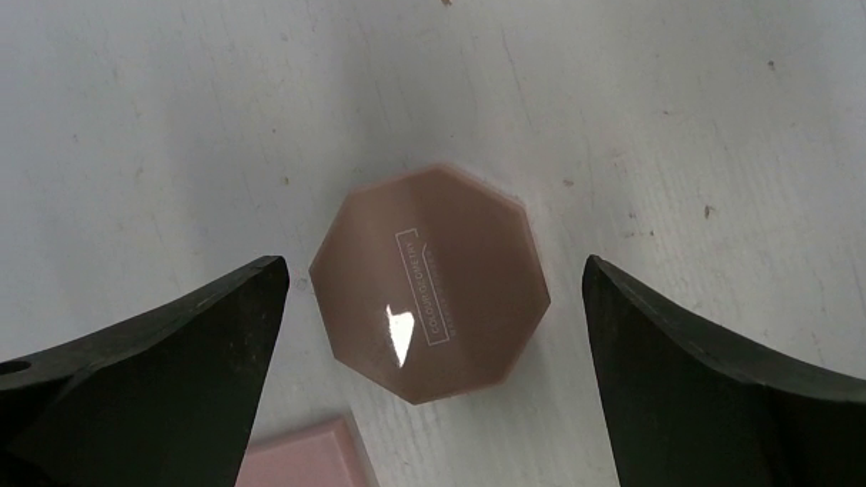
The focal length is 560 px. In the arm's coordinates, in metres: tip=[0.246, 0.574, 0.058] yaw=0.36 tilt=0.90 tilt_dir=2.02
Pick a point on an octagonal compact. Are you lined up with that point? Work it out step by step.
Octagonal compact: pixel (431, 284)
Where the gripper would land if it went straight down: (433, 271)
Error right in the picture: about 0.000 m
Error up in the picture: about -0.004 m
Picture right, in the arm's axes = (cos(yaw), sin(yaw)) = (cos(0.36), sin(0.36)) = (0.936, 0.352)
Picture up, in the arm's axes = (-sin(yaw), cos(yaw)) = (-0.352, 0.936)
Move = error right * picture right + error up * picture up = 0.000 * (0.936, 0.352) + (-0.004) * (-0.352, 0.936) = (0.001, -0.004) m
Target = tip + move = (0.246, 0.574) + (0.001, -0.004) = (0.247, 0.570) m
Distance to move = sqrt(0.001^2 + (-0.004)^2) = 0.004 m
Lined up (within 0.02 m)? 0.004 < 0.02, so yes
